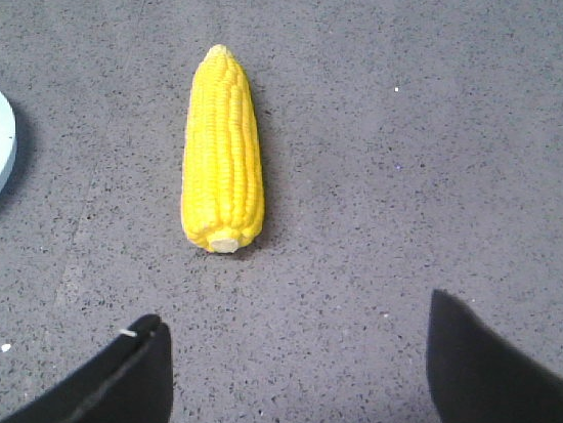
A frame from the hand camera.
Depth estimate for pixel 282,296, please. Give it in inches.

The depth is 12 inches.

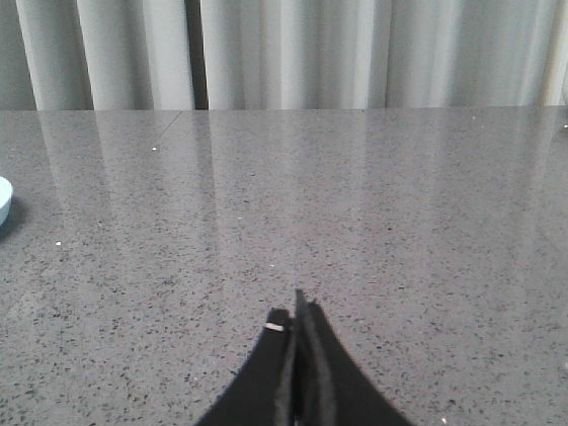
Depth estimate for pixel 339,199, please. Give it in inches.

The depth is 17 inches.

